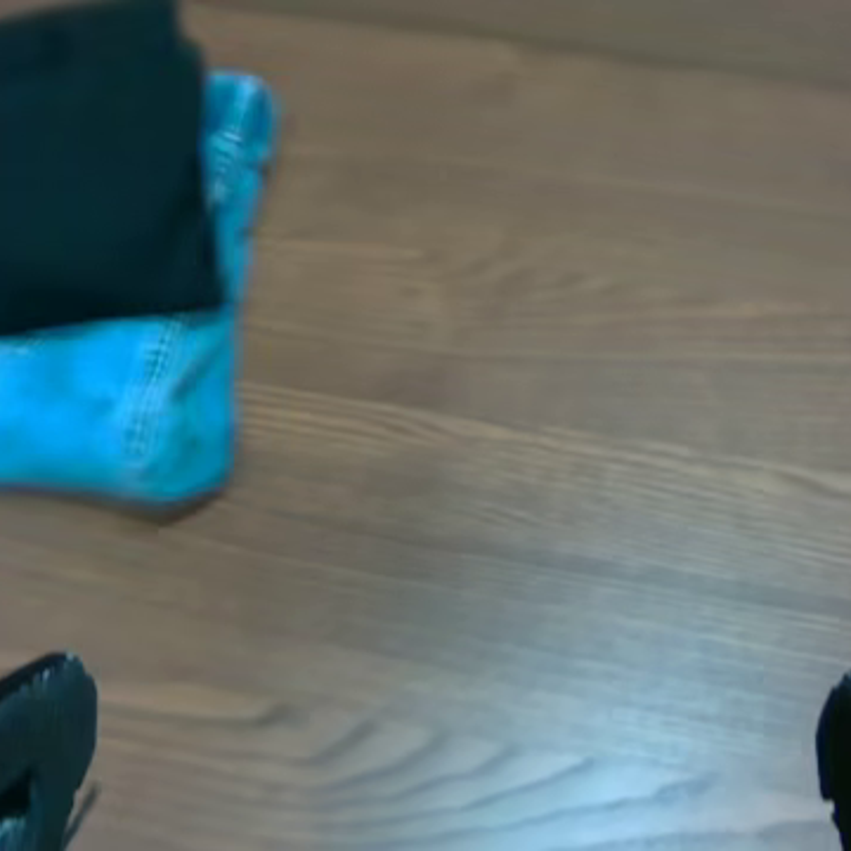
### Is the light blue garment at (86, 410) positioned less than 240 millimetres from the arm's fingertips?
Nope.

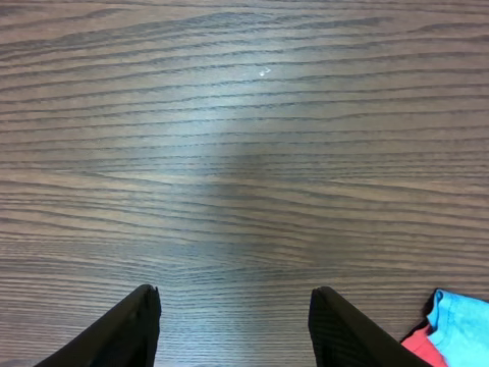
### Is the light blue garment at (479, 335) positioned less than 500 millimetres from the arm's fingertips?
Yep.

